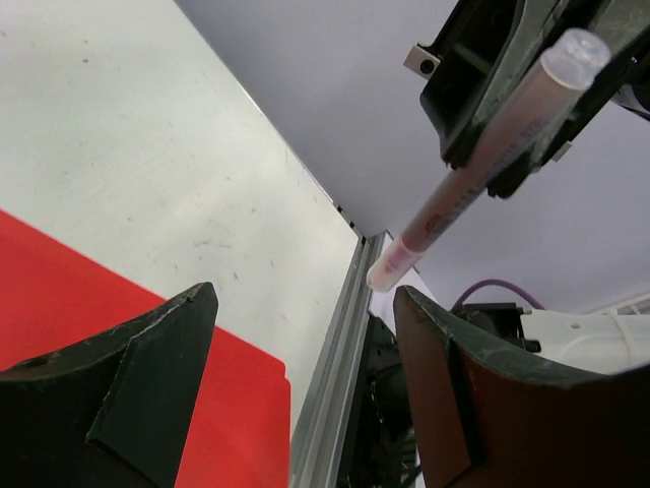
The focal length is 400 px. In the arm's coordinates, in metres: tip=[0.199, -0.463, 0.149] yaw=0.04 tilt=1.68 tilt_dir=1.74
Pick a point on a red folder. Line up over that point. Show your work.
Red folder: at (59, 299)
Spot straight below the gripper: (303, 292)
Gap right in the picture ~ -0.052 m
Gap up in the picture ~ 0.030 m
Picture right, in the arm's axes = (cos(yaw), sin(yaw)) = (cos(0.04), sin(0.04)) = (0.999, 0.040)
Picture up, in the arm's axes = (-sin(yaw), cos(yaw)) = (-0.040, 0.999)
Move = gap right * picture right + gap up * picture up = -0.052 * (0.999, 0.040) + 0.030 * (-0.040, 0.999) = (-0.053, 0.028) m
New position = tip + move = (0.199, -0.463) + (-0.053, 0.028) = (0.146, -0.435) m
Length of the move = sqrt((-0.053)**2 + 0.028**2) = 0.060 m
Already lined up (within 0.02 m)? 0.060 >= 0.02, so no
